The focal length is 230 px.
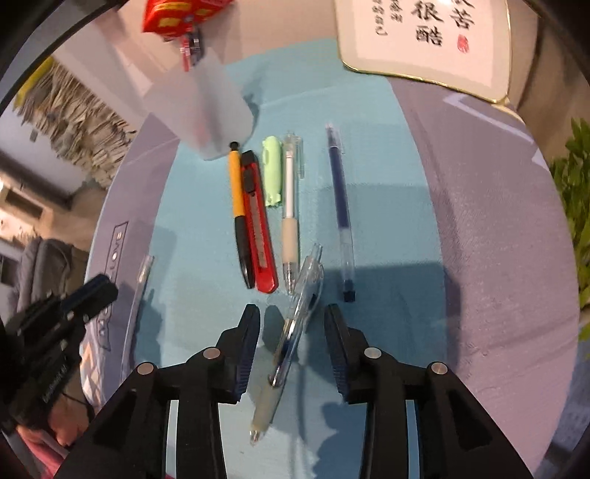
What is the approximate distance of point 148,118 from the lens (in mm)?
328

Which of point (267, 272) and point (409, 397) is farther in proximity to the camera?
point (267, 272)

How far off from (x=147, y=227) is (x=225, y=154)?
0.115 m

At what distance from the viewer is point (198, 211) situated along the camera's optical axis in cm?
19.0

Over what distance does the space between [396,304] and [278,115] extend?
199mm

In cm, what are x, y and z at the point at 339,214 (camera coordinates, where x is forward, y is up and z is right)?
(14.8, 2.5, 3.1)

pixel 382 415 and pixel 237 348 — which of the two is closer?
pixel 382 415

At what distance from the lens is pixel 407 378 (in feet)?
0.218

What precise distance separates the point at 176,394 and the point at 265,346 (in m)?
0.078

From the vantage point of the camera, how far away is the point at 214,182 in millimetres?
195

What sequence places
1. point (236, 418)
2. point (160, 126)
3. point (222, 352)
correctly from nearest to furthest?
point (222, 352), point (236, 418), point (160, 126)

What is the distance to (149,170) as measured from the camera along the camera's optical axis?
24.7cm

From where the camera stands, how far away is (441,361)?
101 mm

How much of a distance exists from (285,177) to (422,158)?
0.106m

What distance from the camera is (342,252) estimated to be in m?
0.140

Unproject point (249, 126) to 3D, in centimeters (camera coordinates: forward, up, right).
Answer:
(19.5, 12.1, -4.3)

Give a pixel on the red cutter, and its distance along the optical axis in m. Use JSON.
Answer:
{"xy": [258, 228], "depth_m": 0.161}

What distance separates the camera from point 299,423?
4.47 inches
